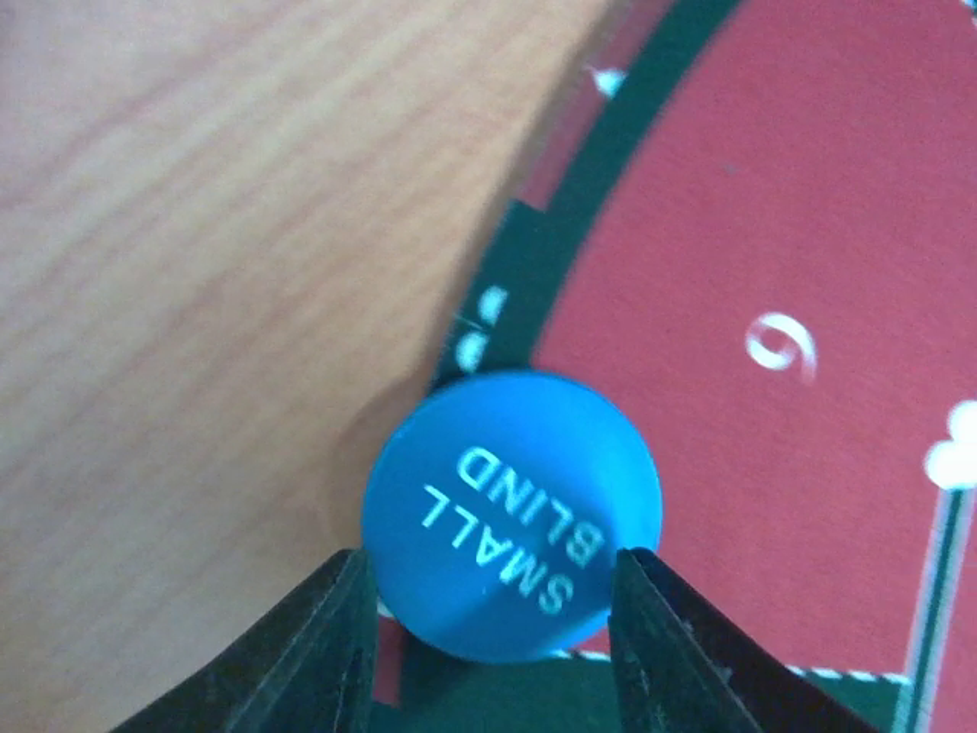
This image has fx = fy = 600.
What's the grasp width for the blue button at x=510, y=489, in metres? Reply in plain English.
The blue button at x=510, y=489 measures 0.043 m across.

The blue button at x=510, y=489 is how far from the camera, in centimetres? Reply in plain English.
The estimated depth of the blue button at x=510, y=489 from the camera is 9.4 cm.

